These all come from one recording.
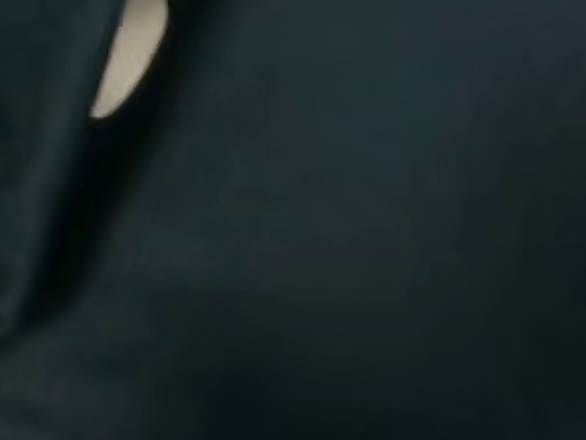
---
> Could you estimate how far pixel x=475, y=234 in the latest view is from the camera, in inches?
9.4 inches.
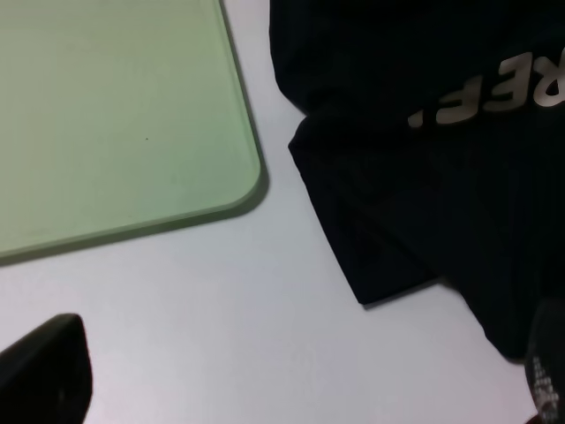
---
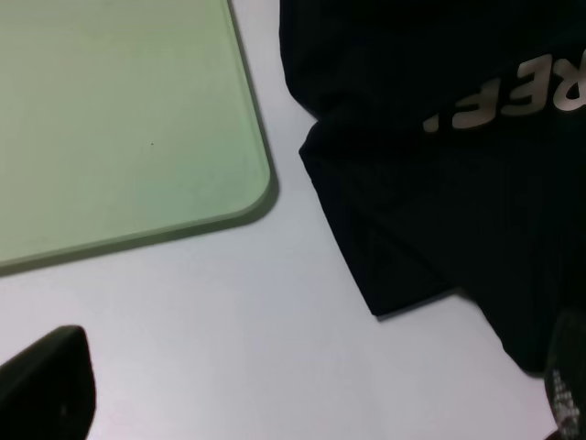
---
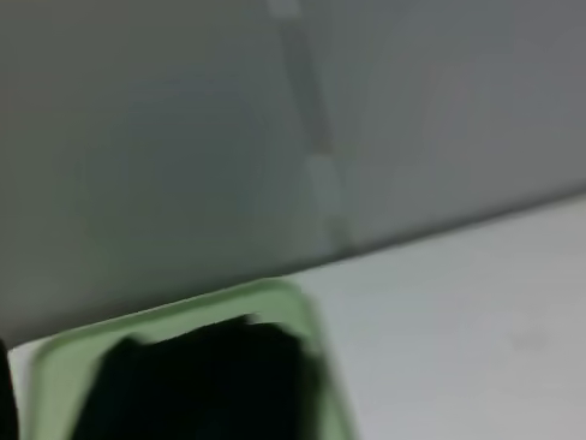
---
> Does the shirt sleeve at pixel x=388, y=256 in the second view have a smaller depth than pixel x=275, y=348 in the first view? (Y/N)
N.
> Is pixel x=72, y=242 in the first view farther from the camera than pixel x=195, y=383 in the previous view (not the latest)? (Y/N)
N.
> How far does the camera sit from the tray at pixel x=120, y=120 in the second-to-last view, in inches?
16.2 inches.
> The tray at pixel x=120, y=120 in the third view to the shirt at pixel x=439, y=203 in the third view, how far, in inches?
9.3 inches.
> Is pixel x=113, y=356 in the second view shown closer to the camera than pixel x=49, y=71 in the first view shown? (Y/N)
N.
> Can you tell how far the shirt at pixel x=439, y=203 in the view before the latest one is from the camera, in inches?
13.8 inches.
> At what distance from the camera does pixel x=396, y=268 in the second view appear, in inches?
13.0 inches.
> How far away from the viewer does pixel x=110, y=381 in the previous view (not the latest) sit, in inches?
12.6 inches.
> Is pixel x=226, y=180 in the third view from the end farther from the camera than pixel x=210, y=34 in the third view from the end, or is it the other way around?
Pixel x=210, y=34 in the third view from the end.
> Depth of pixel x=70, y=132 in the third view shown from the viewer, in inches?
15.7 inches.
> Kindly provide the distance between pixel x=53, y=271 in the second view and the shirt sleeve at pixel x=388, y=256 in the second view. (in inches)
8.5 inches.
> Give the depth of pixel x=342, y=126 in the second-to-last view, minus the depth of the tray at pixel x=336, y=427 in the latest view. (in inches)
-7.7 inches.
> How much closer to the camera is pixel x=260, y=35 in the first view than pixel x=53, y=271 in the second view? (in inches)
4.4 inches.
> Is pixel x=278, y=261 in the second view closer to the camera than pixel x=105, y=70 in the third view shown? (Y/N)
Y.
